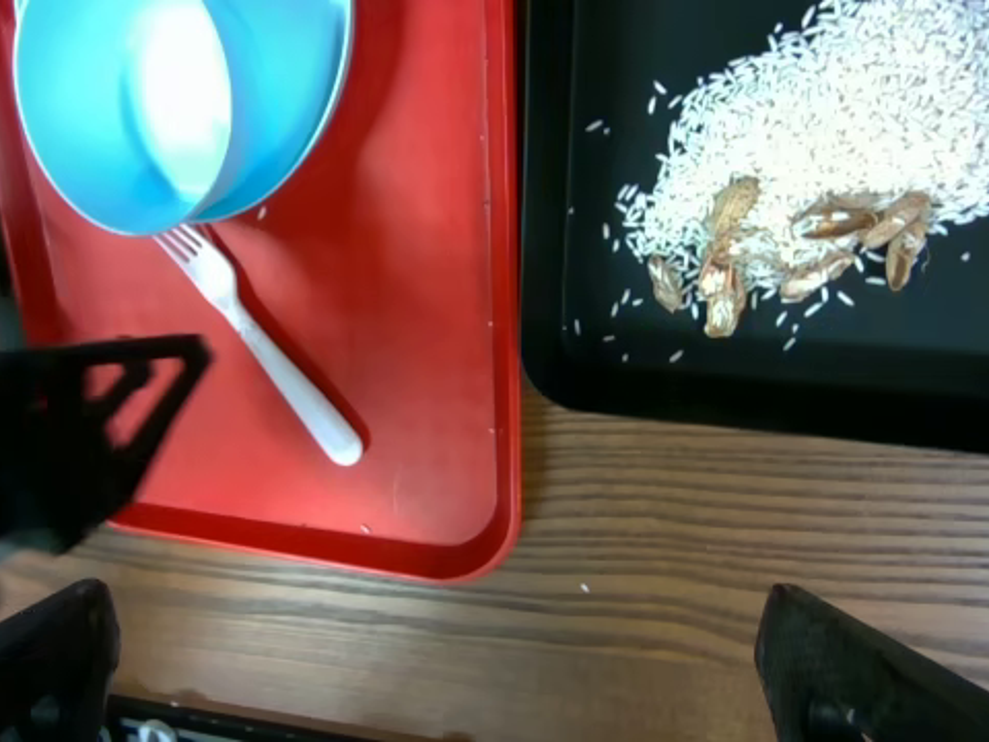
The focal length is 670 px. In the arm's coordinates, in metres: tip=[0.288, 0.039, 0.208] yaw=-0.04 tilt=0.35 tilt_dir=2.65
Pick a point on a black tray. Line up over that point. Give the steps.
Black tray: pixel (959, 363)
Where the gripper would land: (594, 321)
Error right in the picture ≈ 0.136 m
Error up in the picture ≈ -0.006 m
Picture right, in the arm's axes = (cos(yaw), sin(yaw)) = (cos(-0.04), sin(-0.04)) = (0.999, -0.040)
Picture up, in the arm's axes = (-sin(yaw), cos(yaw)) = (0.040, 0.999)
Move = error right × picture right + error up × picture up = 0.136 × (0.999, -0.040) + (-0.006) × (0.040, 0.999) = (0.136, -0.011) m
New position = tip + move = (0.288, 0.039) + (0.136, -0.011) = (0.424, 0.028) m
Distance to move = √(0.136² + (-0.011)²) = 0.136 m
Lined up already (within 0.02 m)? 0.136 ≥ 0.02, so no
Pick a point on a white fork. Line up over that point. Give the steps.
White fork: pixel (188, 248)
Where the gripper would land: (594, 321)
Error right in the picture ≈ -0.210 m
Error up in the picture ≈ 0.024 m
Picture right, in the arm's axes = (cos(yaw), sin(yaw)) = (cos(-0.04), sin(-0.04)) = (0.999, -0.040)
Picture up, in the arm's axes = (-sin(yaw), cos(yaw)) = (0.040, 0.999)
Move = error right × picture right + error up × picture up = -0.210 × (0.999, -0.040) + 0.024 × (0.040, 0.999) = (-0.209, 0.032) m
New position = tip + move = (0.288, 0.039) + (-0.209, 0.032) = (0.079, 0.071) m
Distance to move = √((-0.209)² + 0.032²) = 0.211 m
Lined up already (within 0.02 m)? 0.211 ≥ 0.02, so no
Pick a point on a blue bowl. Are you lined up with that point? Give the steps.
Blue bowl: pixel (180, 91)
Where the gripper would land: (594, 321)
Error right in the picture ≈ -0.207 m
Error up in the picture ≈ 0.100 m
Picture right, in the arm's axes = (cos(yaw), sin(yaw)) = (cos(-0.04), sin(-0.04)) = (0.999, -0.040)
Picture up, in the arm's axes = (-sin(yaw), cos(yaw)) = (0.040, 0.999)
Move = error right × picture right + error up × picture up = -0.207 × (0.999, -0.040) + 0.100 × (0.040, 0.999) = (-0.203, 0.108) m
New position = tip + move = (0.288, 0.039) + (-0.203, 0.108) = (0.085, 0.147) m
Distance to move = √((-0.203)² + 0.108²) = 0.230 m
Lined up (within 0.02 m)? 0.230 ≥ 0.02, so no
